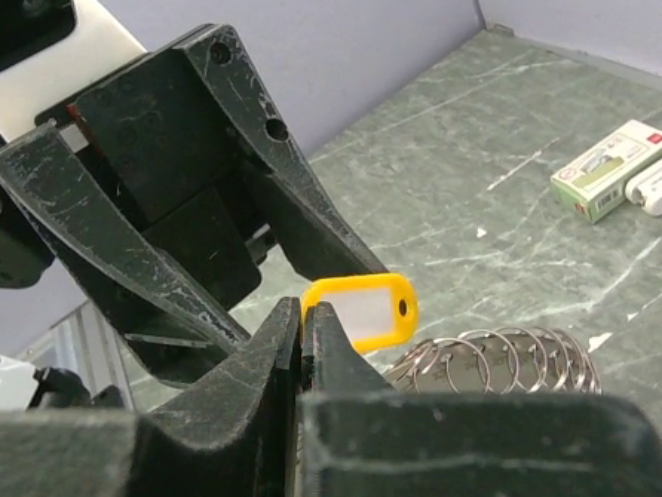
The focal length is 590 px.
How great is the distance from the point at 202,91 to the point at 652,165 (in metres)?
0.508

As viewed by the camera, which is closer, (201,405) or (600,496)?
(600,496)

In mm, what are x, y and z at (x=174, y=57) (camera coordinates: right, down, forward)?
(-55, -68, 204)

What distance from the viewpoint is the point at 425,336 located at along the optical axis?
1.910 feet

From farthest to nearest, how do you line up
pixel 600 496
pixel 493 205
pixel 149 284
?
pixel 493 205
pixel 149 284
pixel 600 496

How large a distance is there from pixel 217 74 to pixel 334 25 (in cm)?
66.9

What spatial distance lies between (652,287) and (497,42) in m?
0.489

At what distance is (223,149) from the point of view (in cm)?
22.3

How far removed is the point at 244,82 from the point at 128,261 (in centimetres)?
7.7

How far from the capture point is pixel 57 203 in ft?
0.574

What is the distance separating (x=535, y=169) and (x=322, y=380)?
629mm

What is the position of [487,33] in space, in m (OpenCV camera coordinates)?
(0.241, -0.331, 0.890)

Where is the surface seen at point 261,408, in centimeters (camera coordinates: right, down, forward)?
(-0.9, 2.2, 8.0)

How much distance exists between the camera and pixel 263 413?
7.8cm

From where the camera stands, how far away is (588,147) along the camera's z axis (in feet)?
2.142

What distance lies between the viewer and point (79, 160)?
180 mm

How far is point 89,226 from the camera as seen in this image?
17.7 cm

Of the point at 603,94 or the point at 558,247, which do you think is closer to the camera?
the point at 558,247

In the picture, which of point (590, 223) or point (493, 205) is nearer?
point (590, 223)

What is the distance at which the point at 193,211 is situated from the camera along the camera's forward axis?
22.2cm

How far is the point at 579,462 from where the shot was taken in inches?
1.27

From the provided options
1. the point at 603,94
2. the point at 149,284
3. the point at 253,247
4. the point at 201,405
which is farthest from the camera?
the point at 603,94

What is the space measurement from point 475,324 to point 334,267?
1.247 feet
